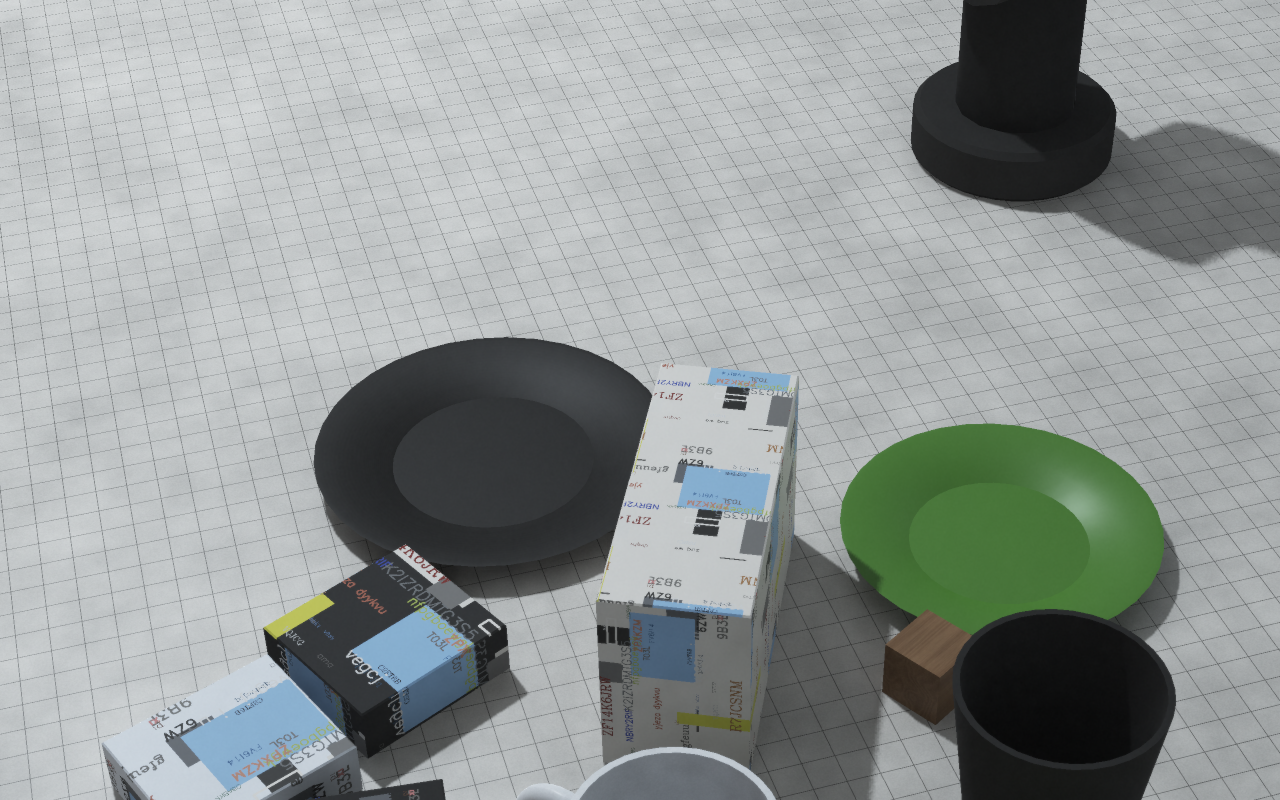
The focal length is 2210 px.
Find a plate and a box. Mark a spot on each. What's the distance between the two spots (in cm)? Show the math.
Plate: pixel (1000, 526), depth ≈ 112.1 cm
Box: pixel (388, 648), depth ≈ 102.7 cm
Offset in the image plane ≈ 30.4 cm
Depth offset = 112.1 - 102.7 = 9.4 cm
Total distance = √(offset in the image plane² + depth offset²) = √(30.4² + 9.4²) = 31.8 cm
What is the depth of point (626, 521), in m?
0.982
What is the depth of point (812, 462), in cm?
117.0
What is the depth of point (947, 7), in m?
1.548
